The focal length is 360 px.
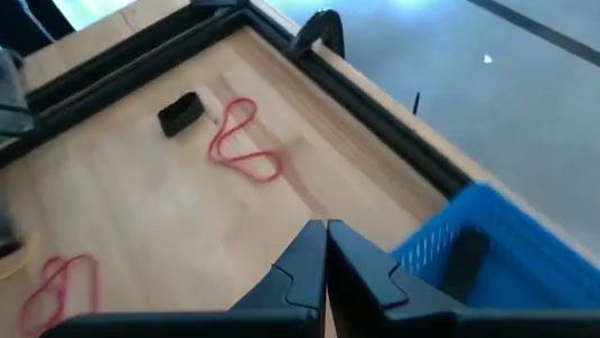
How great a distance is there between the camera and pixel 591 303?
0.222 m

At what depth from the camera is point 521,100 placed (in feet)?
4.534

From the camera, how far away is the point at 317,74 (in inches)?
15.52

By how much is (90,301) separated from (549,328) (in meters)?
0.352

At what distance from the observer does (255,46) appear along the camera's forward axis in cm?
44.9

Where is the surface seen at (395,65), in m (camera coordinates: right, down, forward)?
(0.413, -0.447, 1.575)

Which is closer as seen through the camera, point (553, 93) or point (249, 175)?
point (249, 175)

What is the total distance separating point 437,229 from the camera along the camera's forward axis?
24.9 cm

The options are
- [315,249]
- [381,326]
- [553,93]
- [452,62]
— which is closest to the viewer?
[381,326]

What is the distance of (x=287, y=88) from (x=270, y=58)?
0.056 meters

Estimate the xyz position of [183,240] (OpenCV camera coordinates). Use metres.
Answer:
(-0.105, 0.064, 0.324)

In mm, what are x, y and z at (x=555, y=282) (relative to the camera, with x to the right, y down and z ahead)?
(167, 74, 237)

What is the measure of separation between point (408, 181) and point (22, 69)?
0.533 m

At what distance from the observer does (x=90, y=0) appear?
2.149 m

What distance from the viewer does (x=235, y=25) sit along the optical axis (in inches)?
18.35

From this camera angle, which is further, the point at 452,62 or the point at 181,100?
the point at 452,62

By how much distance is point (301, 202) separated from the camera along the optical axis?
32.6cm

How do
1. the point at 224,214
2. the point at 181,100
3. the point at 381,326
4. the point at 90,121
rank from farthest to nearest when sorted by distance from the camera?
the point at 90,121 → the point at 181,100 → the point at 224,214 → the point at 381,326

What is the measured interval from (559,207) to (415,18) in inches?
41.17

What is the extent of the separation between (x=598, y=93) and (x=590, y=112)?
0.102 metres

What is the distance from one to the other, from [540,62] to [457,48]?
320 mm

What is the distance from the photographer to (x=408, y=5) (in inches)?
70.34

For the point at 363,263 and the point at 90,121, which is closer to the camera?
the point at 363,263
